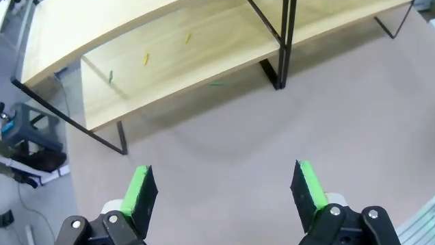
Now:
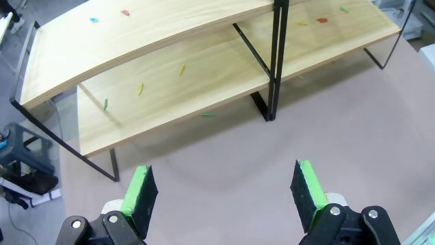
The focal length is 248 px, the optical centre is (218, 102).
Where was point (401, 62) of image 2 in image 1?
[411, 33]
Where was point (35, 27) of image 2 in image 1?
[34, 3]
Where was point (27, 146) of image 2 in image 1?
[34, 125]
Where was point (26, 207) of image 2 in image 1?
[35, 186]
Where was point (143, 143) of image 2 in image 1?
[150, 114]
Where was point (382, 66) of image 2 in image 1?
[393, 36]
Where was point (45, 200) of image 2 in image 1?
[54, 177]
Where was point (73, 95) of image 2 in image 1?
[78, 69]
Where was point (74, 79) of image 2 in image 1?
[75, 51]
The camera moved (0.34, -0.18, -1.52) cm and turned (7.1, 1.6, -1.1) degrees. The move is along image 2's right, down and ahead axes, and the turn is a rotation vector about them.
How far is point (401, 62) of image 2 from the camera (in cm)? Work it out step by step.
In image 1: (411, 33)
Lens distortion: too large to triangulate
Depth ≈ 64.4 cm
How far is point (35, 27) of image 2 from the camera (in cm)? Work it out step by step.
In image 1: (34, 3)
Lens distortion: too large to triangulate
Depth ≈ 38.0 cm
